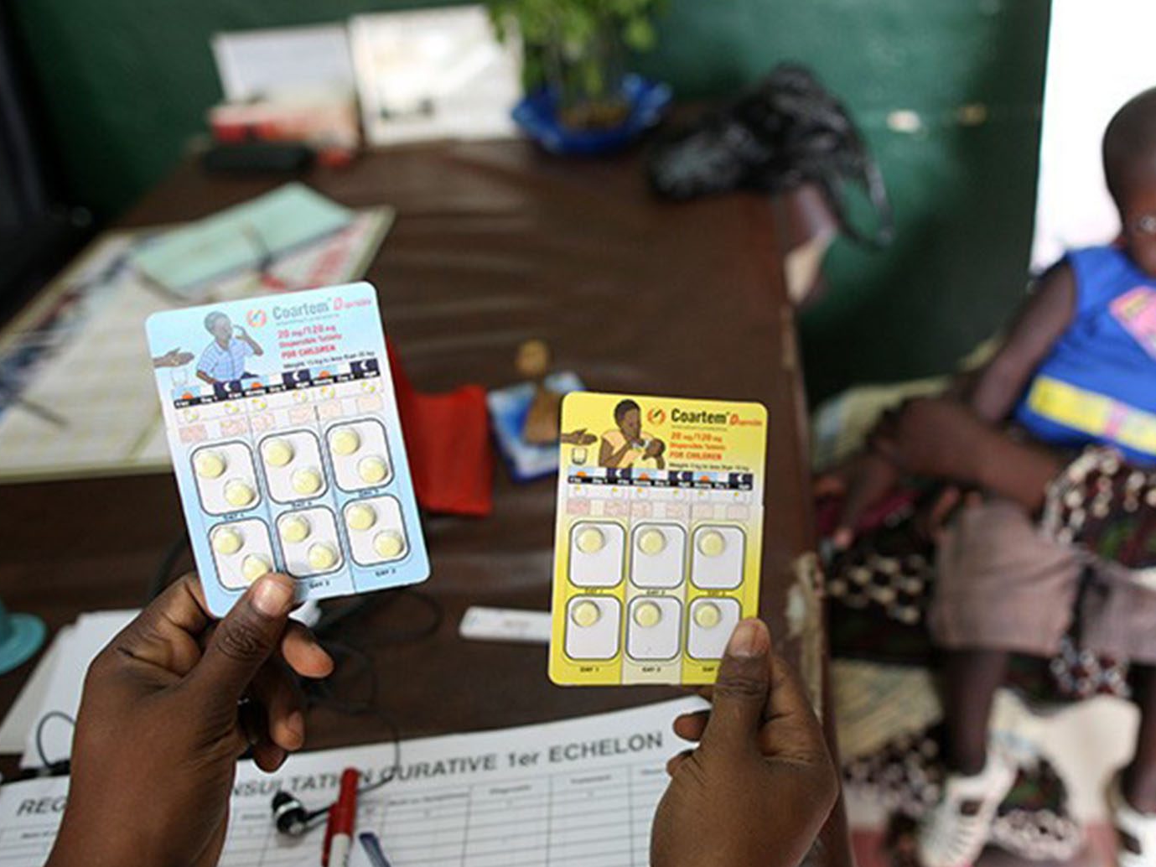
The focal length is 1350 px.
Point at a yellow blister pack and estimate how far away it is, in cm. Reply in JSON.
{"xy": [655, 535], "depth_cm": 62.6}
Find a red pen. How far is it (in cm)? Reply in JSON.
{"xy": [338, 809], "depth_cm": 67.3}
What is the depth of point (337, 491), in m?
0.64
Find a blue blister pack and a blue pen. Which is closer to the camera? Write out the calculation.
Blue blister pack: at (288, 442), depth ~ 62.6 cm
Blue pen: at (13, 400), depth ~ 100.6 cm
Depths: 62.6 < 100.6
Closer to the camera: blue blister pack
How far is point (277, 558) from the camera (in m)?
0.63
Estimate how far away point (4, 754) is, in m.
0.72
